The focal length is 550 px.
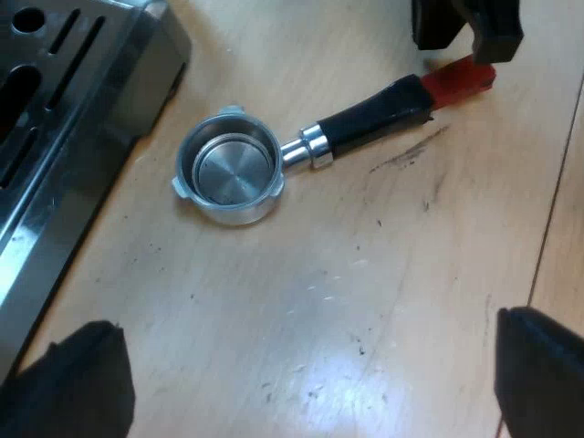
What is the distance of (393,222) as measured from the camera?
13.27 inches

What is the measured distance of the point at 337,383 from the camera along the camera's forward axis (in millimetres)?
303

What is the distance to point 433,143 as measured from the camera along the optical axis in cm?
35.7

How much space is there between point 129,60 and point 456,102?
20.7 centimetres

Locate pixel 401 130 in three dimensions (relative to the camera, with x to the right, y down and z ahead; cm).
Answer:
(6.4, -6.5, 35.1)

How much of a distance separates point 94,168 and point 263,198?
0.093 m

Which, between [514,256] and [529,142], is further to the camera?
[529,142]

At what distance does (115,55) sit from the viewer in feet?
1.010

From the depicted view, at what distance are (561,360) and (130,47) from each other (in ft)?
0.943

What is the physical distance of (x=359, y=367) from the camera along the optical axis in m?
0.306

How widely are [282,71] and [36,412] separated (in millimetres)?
325

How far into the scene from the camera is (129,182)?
34.4 centimetres

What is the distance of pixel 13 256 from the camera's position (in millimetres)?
270

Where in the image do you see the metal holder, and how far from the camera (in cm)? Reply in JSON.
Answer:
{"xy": [228, 169], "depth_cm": 32.9}

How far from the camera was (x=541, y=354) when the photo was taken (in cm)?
10.0

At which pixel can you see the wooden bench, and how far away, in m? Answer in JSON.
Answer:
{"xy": [365, 301], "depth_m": 0.319}

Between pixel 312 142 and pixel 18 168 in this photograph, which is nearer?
pixel 18 168

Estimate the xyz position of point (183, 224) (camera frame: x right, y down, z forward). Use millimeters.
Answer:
(-70, -5, 334)

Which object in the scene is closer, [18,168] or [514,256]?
[18,168]

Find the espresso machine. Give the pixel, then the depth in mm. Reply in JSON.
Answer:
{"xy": [64, 119], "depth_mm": 293}
